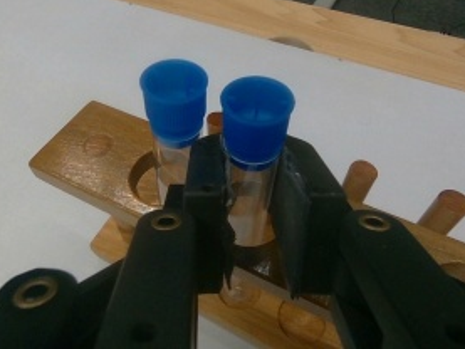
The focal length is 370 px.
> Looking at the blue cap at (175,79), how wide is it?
Approximately 12 millimetres.
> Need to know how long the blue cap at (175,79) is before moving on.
Approximately 19 millimetres.
